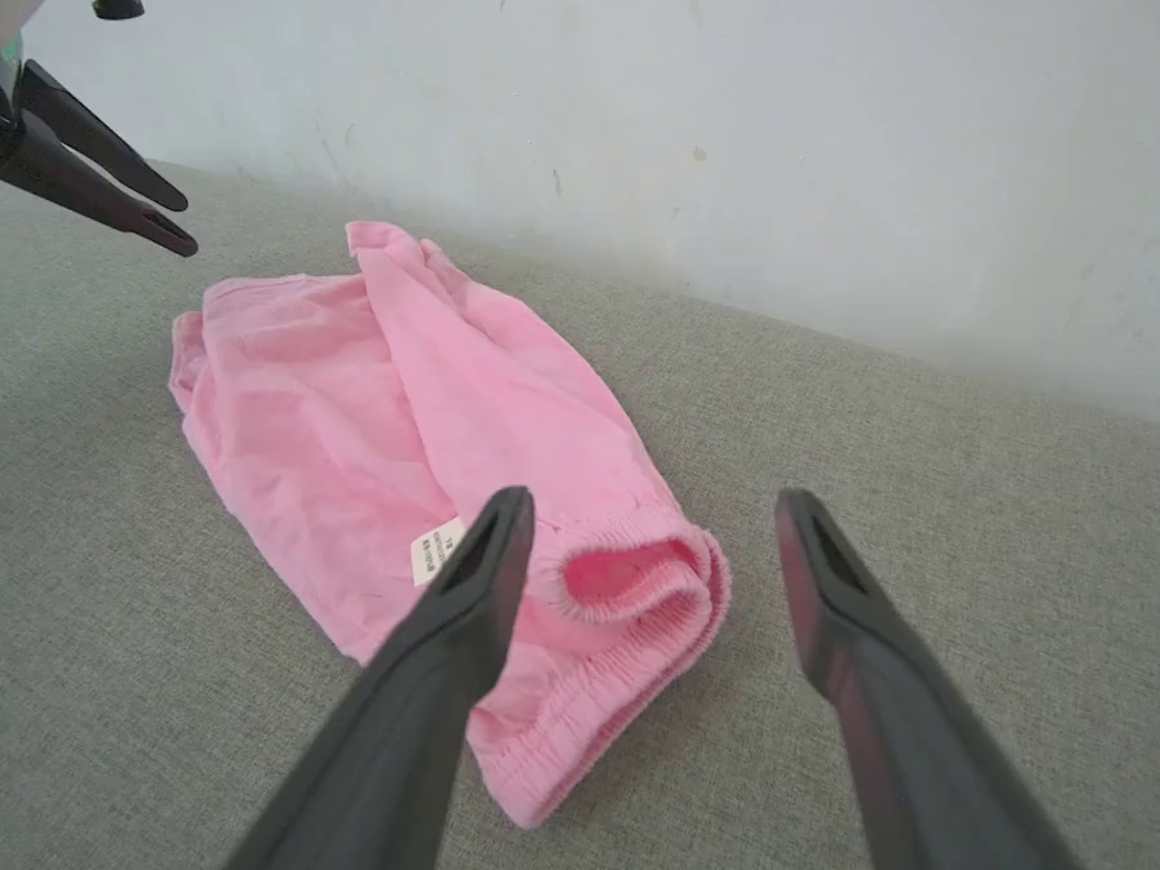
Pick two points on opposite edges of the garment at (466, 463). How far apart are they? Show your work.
Physical size ≈ 15.8 cm
Endpoints: (313, 617), (577, 353)
Size in the image = √((577 - 313)² + (617 - 353)²) = 373 px
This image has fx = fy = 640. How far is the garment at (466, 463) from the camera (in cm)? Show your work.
Depth = focal length · physical size / size in the image = 640 · 15.8 / 373 = 27.1 cm
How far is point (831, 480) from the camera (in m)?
0.295
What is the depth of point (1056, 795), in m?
0.206
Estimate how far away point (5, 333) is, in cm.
34.3
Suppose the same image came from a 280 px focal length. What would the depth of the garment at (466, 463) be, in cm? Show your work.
Depth = focal length · physical size / size in the image = 280 · 15.8 / 373 = 11.9 cm
